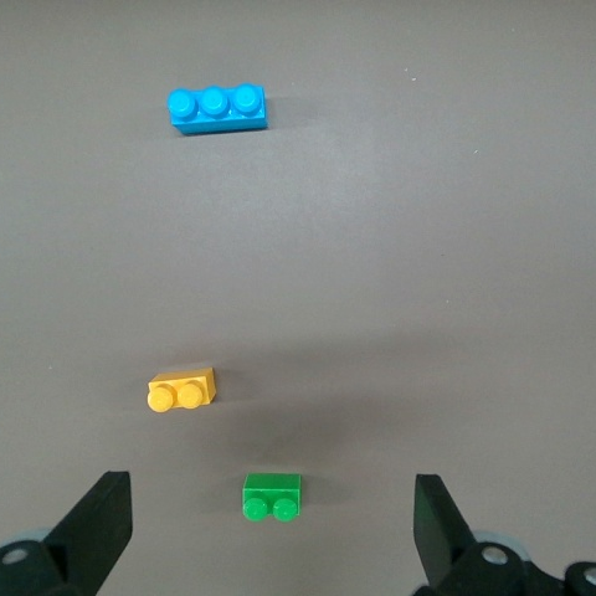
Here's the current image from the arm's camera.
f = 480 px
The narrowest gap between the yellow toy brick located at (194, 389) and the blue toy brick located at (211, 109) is 25.2 cm.
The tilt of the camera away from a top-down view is 6°.
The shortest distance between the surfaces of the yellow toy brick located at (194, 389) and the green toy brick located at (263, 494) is 10.2 cm.
